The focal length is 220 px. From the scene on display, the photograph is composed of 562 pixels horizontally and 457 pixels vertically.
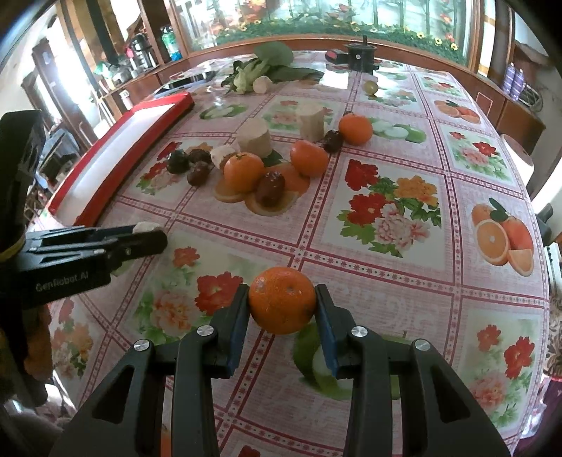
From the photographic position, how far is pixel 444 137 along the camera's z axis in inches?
7.56

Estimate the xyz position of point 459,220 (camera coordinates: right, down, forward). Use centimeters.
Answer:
(15.4, -1.1, 13.7)

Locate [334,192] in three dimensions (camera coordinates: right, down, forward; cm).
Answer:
(4.6, -3.5, 17.4)

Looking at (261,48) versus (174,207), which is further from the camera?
(261,48)

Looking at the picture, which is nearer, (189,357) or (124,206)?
(189,357)

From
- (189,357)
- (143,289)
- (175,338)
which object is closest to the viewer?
(189,357)

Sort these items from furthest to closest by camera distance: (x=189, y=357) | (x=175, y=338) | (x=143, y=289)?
(x=143, y=289) > (x=175, y=338) > (x=189, y=357)

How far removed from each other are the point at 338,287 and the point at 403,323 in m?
0.05

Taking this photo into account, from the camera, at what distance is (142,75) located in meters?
1.01

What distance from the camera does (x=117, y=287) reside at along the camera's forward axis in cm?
15.4

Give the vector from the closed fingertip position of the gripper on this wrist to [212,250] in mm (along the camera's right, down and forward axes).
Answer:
(-52, -24, 32)

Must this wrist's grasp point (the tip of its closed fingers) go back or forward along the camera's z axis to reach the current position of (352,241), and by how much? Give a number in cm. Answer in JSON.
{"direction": "forward", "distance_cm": 1.9}

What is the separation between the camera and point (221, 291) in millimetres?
143

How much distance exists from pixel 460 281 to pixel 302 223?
132 mm

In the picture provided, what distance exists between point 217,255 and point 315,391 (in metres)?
0.12

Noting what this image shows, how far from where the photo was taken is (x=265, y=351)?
0.388 ft

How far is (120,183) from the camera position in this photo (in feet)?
0.77

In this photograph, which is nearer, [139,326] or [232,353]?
[232,353]

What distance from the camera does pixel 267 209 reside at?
17.4 cm

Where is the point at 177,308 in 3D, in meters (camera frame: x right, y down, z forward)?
(-0.074, 0.054, 0.139)

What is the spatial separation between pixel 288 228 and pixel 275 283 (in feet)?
0.21

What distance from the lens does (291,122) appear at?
238 mm

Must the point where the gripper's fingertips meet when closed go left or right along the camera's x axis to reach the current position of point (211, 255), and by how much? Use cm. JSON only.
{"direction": "left", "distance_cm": 5.3}

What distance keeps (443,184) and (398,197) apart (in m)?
0.06

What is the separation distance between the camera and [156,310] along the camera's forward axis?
139 mm

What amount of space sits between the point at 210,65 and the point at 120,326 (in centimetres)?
70.5

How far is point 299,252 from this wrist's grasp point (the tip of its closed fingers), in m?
0.04
